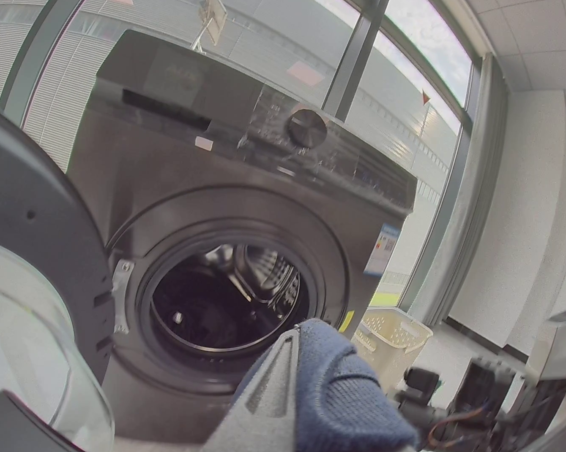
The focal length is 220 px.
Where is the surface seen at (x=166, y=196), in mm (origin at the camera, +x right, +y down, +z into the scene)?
(-154, -39, 272)

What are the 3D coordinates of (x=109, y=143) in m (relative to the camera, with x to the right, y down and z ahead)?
(-0.221, -0.101, 0.227)

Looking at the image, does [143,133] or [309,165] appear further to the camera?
[309,165]

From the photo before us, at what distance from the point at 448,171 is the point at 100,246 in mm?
2352

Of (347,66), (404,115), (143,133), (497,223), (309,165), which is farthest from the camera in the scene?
(497,223)

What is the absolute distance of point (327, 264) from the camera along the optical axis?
0.397 metres

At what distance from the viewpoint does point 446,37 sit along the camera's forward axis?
1.249 m

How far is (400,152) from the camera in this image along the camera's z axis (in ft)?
4.536

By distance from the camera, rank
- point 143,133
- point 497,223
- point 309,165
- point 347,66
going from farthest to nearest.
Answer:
point 497,223, point 347,66, point 309,165, point 143,133

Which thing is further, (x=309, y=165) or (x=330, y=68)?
(x=330, y=68)

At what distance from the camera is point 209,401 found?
0.385 metres

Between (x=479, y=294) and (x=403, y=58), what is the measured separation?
2.244m

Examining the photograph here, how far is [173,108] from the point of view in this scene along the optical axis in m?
0.237

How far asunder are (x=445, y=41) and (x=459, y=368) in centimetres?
271.6

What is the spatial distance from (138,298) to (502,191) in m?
2.822

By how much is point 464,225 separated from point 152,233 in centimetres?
208.0

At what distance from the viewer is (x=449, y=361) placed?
116.7 centimetres

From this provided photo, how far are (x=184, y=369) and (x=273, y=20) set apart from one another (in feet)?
4.779

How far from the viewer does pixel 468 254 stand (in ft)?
5.490

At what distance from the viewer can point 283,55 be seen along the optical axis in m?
0.960

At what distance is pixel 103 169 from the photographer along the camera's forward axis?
233 mm

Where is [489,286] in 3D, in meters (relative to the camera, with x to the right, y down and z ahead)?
(1.986, 0.618, 1.555)

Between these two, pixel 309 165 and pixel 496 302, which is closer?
pixel 309 165
